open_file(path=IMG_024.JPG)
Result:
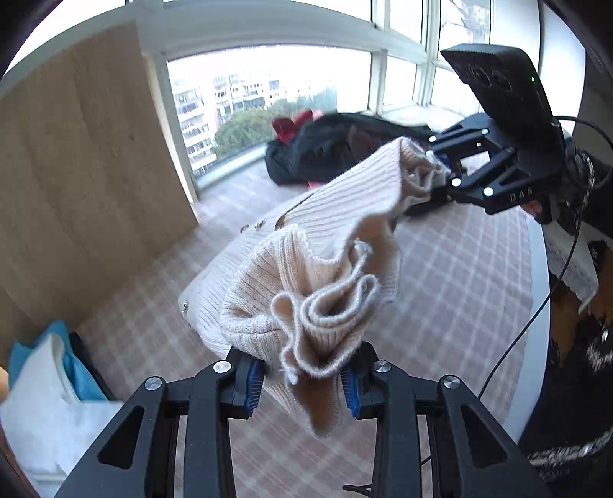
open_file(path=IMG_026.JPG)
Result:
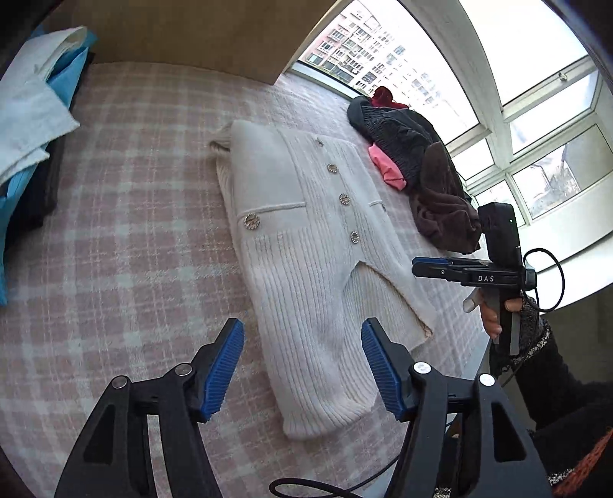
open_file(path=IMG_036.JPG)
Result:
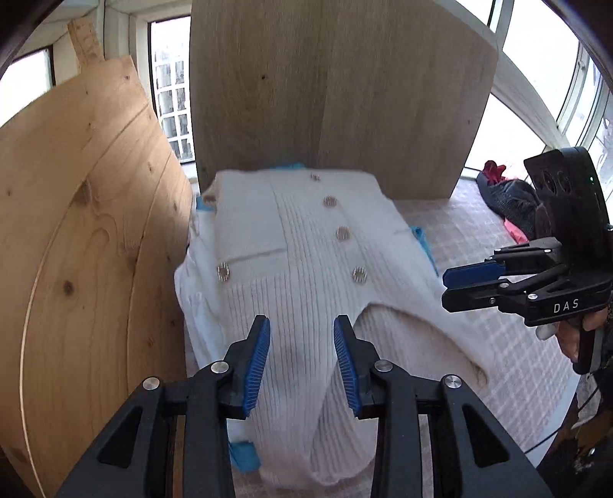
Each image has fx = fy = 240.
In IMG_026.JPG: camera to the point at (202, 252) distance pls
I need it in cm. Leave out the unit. 15.1
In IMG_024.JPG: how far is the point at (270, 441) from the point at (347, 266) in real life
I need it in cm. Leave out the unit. 20.1
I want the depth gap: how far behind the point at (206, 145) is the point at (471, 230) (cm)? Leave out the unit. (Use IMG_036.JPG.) 16.5
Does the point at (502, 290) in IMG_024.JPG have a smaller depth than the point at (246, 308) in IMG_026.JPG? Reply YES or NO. NO.
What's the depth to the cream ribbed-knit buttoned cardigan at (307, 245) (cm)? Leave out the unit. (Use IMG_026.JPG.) 18.0
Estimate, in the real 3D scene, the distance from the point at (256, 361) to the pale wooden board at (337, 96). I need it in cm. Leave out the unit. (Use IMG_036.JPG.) 27.6
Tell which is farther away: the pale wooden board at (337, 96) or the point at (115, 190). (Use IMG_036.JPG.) pale wooden board at (337, 96)
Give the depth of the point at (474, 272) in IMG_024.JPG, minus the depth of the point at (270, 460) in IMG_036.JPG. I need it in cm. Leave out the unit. 21.4
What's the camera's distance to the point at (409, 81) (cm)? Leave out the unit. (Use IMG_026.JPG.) 50.6
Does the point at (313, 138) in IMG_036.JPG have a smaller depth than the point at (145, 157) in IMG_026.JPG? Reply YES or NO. NO.
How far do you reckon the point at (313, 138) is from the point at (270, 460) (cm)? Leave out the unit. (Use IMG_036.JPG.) 30.2
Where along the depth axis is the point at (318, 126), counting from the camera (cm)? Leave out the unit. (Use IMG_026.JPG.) 31.7
